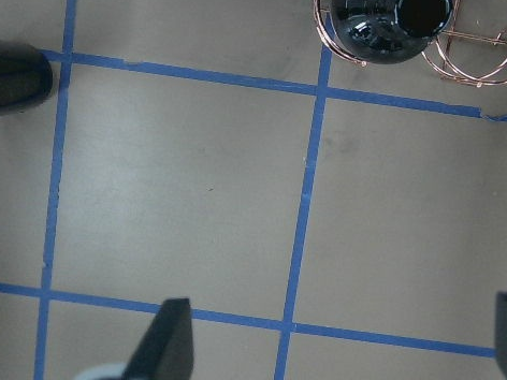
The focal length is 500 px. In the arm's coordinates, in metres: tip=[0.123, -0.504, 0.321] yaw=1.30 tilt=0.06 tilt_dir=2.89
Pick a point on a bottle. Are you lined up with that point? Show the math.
Bottle: at (3, 76)
Where the gripper would land: (317, 166)
Offset right in the picture ≈ -0.251 m
Offset up in the picture ≈ 0.089 m
Picture right, in the arm's axes = (cos(yaw), sin(yaw)) = (cos(1.30), sin(1.30)) = (0.267, 0.964)
Picture up, in the arm's axes = (-sin(yaw), cos(yaw)) = (-0.964, 0.267)
Move = offset right × picture right + offset up × picture up = -0.251 × (0.267, 0.964) + 0.089 × (-0.964, 0.267) = (-0.153, -0.218) m
New position = tip + move = (0.123, -0.504) + (-0.153, -0.218) = (-0.030, -0.722) m
Distance to move = √((-0.153)² + (-0.218)²) = 0.266 m
Lined up (within 0.02 m)? 0.266 ≥ 0.02, so no
